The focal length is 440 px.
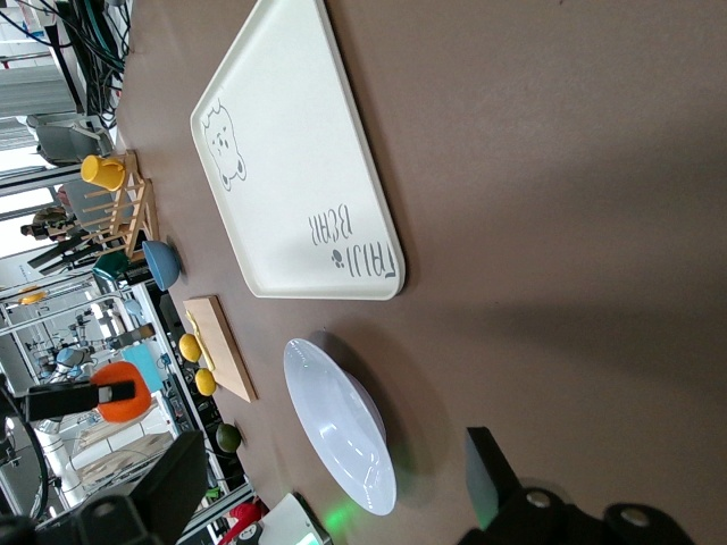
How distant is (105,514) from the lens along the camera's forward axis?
0.10 metres

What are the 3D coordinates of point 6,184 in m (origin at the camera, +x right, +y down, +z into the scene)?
(-0.997, -0.249, 1.206)

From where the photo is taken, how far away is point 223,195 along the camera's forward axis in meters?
0.63

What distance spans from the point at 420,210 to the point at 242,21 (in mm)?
277

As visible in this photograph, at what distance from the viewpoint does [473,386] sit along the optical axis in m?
0.33

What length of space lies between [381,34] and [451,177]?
0.340 ft

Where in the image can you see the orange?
[119,412]

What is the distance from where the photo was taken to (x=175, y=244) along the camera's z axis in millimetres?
1068

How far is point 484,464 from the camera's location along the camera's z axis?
0.400ft

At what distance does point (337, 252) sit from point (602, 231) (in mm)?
253

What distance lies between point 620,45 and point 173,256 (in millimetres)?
1084

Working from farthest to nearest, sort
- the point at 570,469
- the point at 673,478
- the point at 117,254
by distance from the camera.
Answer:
the point at 117,254
the point at 570,469
the point at 673,478

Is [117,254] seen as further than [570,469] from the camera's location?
Yes

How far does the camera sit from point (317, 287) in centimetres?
48.2

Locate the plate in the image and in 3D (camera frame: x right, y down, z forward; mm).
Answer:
[337, 422], at (-36, 189, 558)

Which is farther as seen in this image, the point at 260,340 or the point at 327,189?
the point at 260,340

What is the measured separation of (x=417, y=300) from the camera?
1.149ft

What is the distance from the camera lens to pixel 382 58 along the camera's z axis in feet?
0.94

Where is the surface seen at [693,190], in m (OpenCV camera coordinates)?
(0.131, -0.034, 0.174)
